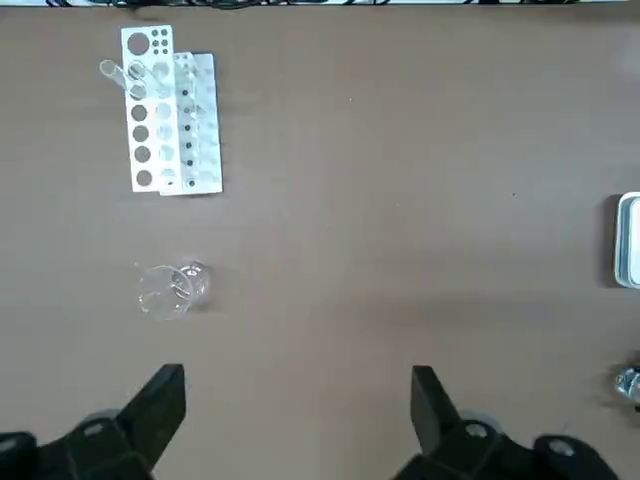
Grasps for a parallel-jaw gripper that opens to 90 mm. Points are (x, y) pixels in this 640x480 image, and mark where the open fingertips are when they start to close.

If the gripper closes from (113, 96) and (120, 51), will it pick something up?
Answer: Yes

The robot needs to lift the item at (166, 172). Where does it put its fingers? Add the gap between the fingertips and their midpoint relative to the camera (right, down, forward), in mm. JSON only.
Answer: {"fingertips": [[117, 55], [121, 93]], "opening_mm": 47, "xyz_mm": [-255, -216, 485]}

